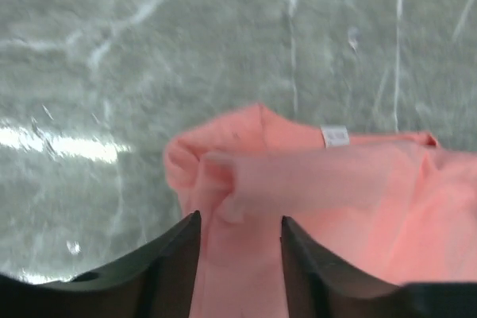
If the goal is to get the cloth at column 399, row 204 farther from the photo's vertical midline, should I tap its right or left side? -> Left
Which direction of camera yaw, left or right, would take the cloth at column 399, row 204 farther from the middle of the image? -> Left
